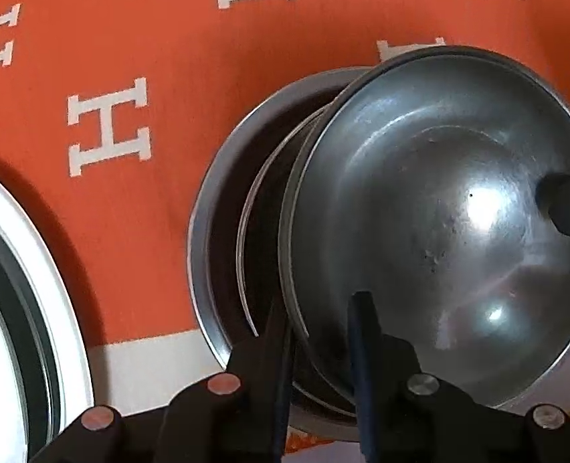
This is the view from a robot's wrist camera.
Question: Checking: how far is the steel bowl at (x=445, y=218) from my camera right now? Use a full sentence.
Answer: The distance between the lens and the steel bowl at (x=445, y=218) is 0.133 metres.

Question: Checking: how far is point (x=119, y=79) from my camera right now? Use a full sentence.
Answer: The distance between the lens and point (x=119, y=79) is 0.194 metres.

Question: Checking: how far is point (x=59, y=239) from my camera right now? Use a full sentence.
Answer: The distance between the lens and point (x=59, y=239) is 0.187 metres.

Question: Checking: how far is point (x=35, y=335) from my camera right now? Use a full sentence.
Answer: The distance between the lens and point (x=35, y=335) is 0.163 metres.

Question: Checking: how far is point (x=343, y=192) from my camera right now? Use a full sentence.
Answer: The distance between the lens and point (x=343, y=192) is 0.128 metres.

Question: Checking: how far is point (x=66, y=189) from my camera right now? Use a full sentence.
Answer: The distance between the lens and point (x=66, y=189) is 0.189 metres.

